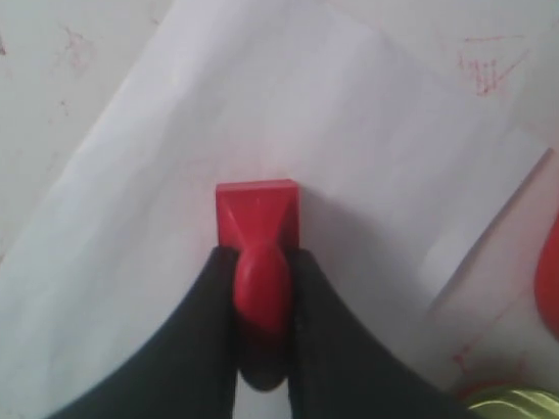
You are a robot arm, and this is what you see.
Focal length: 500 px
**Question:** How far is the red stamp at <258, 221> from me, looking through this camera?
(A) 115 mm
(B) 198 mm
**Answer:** A

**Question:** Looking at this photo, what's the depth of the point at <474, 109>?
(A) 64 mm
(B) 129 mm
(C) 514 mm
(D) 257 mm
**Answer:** B

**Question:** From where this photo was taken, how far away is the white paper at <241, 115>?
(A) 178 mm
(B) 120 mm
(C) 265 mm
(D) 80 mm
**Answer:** B

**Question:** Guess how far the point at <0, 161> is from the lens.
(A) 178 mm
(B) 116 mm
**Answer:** B

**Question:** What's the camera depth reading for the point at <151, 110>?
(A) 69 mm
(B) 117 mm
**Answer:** B

